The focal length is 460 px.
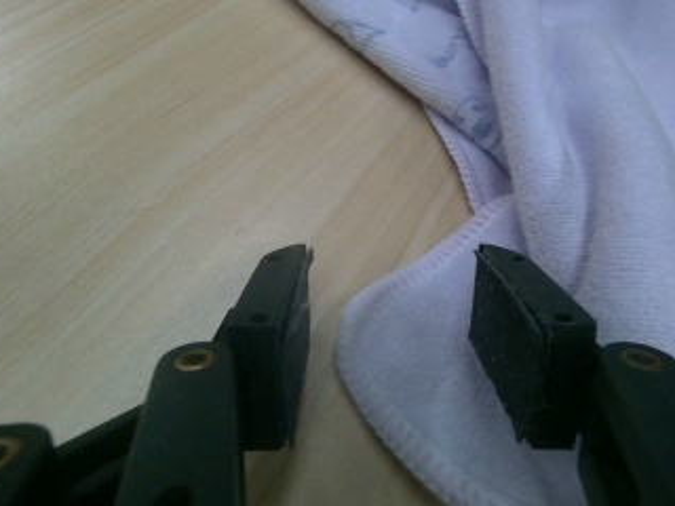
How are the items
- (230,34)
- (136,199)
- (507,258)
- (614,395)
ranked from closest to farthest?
(614,395) → (507,258) → (136,199) → (230,34)

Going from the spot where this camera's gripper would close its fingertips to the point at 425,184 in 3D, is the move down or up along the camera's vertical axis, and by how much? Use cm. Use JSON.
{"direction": "up", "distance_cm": 3.2}

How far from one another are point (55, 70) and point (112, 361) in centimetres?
10.0

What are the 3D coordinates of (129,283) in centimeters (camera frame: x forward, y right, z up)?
(12.1, -5.4, -0.8)

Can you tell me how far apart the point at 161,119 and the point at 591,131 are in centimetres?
13.2

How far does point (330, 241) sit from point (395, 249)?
0.068ft

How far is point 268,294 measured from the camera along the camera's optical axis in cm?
8.3

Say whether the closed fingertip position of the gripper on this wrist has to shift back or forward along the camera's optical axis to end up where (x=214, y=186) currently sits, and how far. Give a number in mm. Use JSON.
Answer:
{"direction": "forward", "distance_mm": 28}

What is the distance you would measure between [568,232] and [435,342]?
0.043 metres

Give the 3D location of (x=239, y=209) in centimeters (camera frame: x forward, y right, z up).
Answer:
(13.9, -2.9, 1.3)

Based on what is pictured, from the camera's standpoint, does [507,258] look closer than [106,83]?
Yes

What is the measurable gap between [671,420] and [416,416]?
50 mm

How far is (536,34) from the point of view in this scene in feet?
0.488

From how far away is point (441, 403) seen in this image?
0.324 feet

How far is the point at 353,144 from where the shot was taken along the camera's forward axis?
0.161m

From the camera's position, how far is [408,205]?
0.154m

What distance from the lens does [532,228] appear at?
0.395ft

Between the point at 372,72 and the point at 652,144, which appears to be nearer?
the point at 652,144

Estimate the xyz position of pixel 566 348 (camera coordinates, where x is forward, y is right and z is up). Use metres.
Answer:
(0.069, 0.035, -0.015)

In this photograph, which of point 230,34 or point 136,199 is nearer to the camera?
point 136,199

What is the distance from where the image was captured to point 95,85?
0.490ft

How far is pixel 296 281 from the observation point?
0.089 m

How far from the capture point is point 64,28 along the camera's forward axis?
158 mm

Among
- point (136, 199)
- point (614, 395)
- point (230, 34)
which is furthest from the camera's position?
point (230, 34)

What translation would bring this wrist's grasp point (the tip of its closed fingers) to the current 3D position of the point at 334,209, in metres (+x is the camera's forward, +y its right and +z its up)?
(0.033, -0.013, 0.021)

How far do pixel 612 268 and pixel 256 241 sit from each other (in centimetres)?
9.1

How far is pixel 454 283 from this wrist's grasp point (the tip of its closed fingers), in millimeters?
21
